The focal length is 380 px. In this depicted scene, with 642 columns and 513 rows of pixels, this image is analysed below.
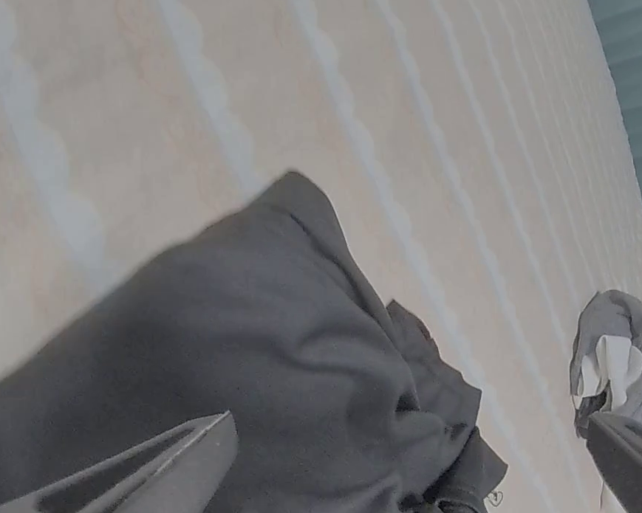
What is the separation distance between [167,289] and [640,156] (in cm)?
171.6

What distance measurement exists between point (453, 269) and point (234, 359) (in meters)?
0.184

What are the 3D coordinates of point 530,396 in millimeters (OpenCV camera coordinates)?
(207, 148, 343)

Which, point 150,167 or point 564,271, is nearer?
point 150,167

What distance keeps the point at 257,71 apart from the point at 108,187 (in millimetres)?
92

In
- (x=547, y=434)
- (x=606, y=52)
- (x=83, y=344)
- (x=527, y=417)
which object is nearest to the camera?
(x=83, y=344)

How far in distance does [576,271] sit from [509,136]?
0.782 feet

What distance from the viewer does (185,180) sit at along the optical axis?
6.41 inches

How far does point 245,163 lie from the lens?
18.0cm

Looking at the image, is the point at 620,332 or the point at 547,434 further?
the point at 620,332

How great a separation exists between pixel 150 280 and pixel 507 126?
1.167ft

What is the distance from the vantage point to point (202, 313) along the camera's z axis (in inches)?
5.51

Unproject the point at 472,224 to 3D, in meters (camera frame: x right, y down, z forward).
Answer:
(0.121, -0.026, 0.291)

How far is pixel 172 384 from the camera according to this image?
0.432 feet

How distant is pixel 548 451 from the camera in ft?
1.205

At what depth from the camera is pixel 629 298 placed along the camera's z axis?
0.458m

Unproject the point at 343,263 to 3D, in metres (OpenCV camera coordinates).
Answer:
(0.010, 0.003, 0.167)

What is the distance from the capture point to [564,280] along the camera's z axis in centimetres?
41.8

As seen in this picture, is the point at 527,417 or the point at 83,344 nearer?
the point at 83,344

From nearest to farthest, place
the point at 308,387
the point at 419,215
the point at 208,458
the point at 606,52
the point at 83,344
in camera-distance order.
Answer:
1. the point at 208,458
2. the point at 83,344
3. the point at 308,387
4. the point at 419,215
5. the point at 606,52

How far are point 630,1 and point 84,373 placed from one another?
5.540 ft

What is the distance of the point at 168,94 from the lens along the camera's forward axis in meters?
0.158

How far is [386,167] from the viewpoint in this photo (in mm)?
236
